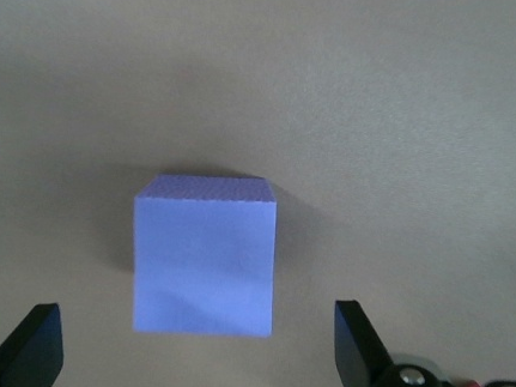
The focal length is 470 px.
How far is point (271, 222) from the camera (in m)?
0.191
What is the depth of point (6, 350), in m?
0.119
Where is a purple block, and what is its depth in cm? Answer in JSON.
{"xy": [204, 227], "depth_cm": 19.1}
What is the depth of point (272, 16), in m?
0.241
